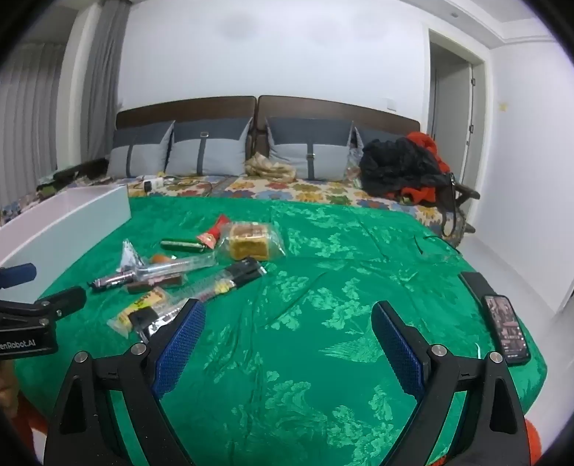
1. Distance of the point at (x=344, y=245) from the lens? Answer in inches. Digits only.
19.2
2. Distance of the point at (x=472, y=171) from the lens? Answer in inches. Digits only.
70.1
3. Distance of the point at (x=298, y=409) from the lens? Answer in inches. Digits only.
6.7
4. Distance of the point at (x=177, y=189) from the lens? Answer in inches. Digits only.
43.2
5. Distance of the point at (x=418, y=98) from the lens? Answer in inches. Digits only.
56.4
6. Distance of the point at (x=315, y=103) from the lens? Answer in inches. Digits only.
56.6
